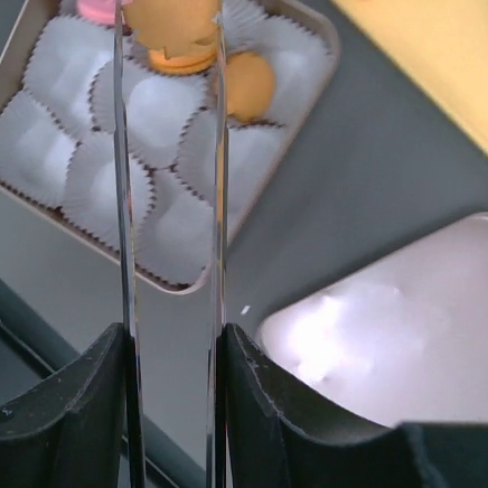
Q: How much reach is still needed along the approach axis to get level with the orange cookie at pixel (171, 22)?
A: 131 millimetres along the approach axis.
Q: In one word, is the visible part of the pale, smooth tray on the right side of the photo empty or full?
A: Empty
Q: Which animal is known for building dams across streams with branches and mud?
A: The beaver is known for building dams across streams.
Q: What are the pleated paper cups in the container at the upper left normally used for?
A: They are normally used to hold individual baked goods or sweets.
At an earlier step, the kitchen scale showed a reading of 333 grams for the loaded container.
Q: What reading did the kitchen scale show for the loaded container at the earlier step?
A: 333 grams
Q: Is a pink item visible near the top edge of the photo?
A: Yes, a pink item is visible near the top edge of the photo.
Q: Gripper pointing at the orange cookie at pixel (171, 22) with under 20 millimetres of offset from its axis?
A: No
